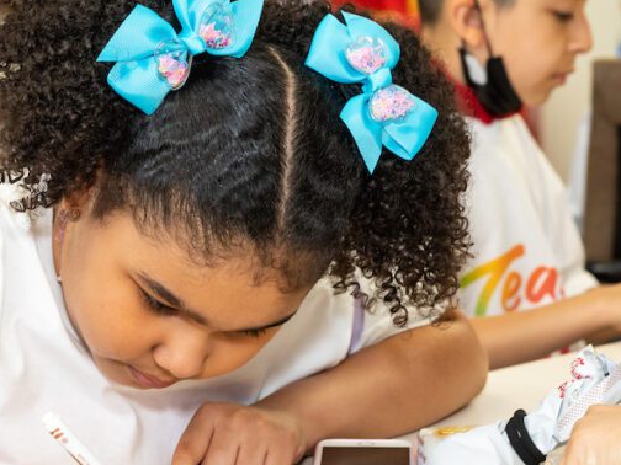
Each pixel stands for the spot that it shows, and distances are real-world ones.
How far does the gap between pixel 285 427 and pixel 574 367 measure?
9.6 inches

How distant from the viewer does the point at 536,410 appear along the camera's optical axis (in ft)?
3.78

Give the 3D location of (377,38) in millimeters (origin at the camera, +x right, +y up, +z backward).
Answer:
(51, 148, -1091)

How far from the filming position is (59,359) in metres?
1.14

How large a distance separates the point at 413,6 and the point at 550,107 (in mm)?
756

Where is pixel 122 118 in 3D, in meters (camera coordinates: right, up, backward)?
(-0.14, 0.08, -1.05)

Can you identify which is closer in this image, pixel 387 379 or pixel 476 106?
pixel 387 379

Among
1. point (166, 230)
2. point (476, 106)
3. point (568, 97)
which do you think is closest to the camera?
point (166, 230)

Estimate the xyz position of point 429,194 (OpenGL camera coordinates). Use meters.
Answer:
(0.10, 0.03, -1.18)

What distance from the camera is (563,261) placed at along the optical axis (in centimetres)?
205

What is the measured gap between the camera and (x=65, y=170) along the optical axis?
106 centimetres

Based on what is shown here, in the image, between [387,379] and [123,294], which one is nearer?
[123,294]

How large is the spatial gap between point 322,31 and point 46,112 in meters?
0.22

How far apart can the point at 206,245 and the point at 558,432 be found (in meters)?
0.34

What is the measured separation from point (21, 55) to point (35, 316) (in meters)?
0.21

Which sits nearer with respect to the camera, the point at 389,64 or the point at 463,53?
the point at 389,64

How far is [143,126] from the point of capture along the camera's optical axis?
104 cm

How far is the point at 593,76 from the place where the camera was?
2.36 metres

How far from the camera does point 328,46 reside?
1.07 metres

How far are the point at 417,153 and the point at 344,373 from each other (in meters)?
0.26

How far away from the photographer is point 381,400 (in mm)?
1299

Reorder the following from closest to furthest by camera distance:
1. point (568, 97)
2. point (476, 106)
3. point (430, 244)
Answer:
point (430, 244) → point (476, 106) → point (568, 97)

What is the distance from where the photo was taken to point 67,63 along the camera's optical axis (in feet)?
3.50
